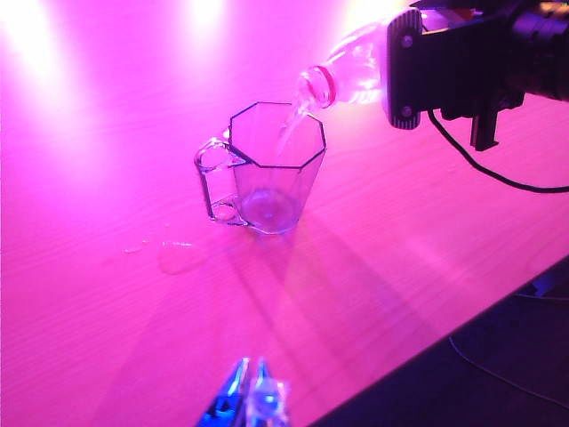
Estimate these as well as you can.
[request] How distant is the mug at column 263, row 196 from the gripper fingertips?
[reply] 9.6 inches
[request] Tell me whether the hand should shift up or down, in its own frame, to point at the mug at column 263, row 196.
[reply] down
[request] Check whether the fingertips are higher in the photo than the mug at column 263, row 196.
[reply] no
